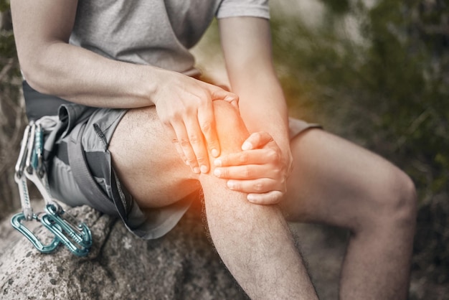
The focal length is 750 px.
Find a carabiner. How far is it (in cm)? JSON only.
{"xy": [67, 230], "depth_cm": 121.9}
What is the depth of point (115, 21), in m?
1.267
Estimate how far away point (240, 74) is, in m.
1.398
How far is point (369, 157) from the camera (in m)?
1.387
